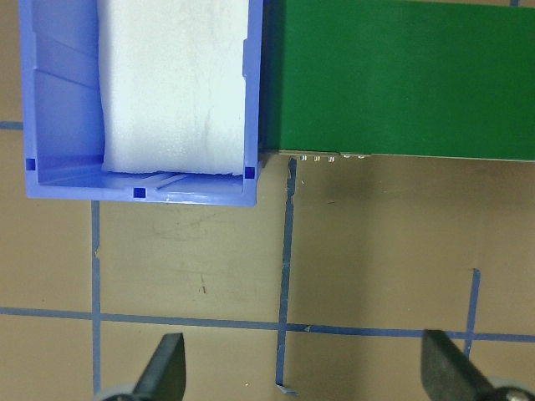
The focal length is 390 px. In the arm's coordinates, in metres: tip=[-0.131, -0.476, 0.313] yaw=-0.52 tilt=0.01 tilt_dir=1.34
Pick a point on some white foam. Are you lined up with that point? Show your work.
White foam: at (171, 53)
Where the gripper would land: (283, 222)
Gap right in the picture ≈ -0.118 m
Gap up in the picture ≈ 0.193 m
Picture right, in the arm's axes = (cos(yaw), sin(yaw)) = (cos(-0.52), sin(-0.52)) = (0.868, -0.497)
Picture up, in the arm's axes = (-sin(yaw), cos(yaw)) = (0.497, 0.868)
Move = gap right × picture right + gap up × picture up = -0.118 × (0.868, -0.497) + 0.193 × (0.497, 0.868) = (-0.007, 0.226) m
New position = tip + move = (-0.131, -0.476) + (-0.007, 0.226) = (-0.138, -0.250) m
Length of the move = √((-0.007)² + 0.226²) = 0.226 m
Lined up (within 0.02 m)? 0.226 ≥ 0.02, so no
